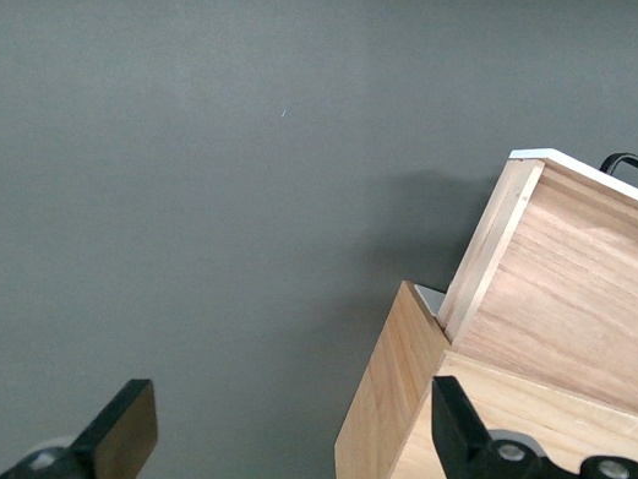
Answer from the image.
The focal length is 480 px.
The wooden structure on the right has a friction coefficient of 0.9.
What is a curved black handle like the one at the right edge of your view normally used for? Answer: It is normally used for gripping so that something can be pulled open or moved.
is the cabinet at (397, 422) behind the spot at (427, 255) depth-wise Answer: No
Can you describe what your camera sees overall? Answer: A plain grey surface fills most of the view, with a pale wooden box-like structure on the right that has a white top edge and a black handle. Black gripper fingers reach in at the bottom left and bottom right, and a soft shadow falls on the grey surface beside the wood.
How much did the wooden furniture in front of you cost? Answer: I can't tell its price from the photo.
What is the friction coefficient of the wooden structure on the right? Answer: Its friction coefficient is 0.9.
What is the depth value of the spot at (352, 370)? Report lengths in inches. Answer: 25
